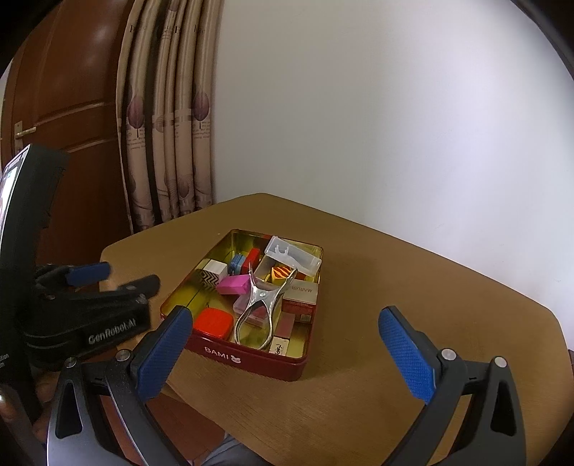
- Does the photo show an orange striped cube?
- Yes.
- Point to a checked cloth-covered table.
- There isn't a checked cloth-covered table in this view.
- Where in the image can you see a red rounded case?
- (213,323)
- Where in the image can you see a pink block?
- (233,285)
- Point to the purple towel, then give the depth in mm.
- I can't see the purple towel here.
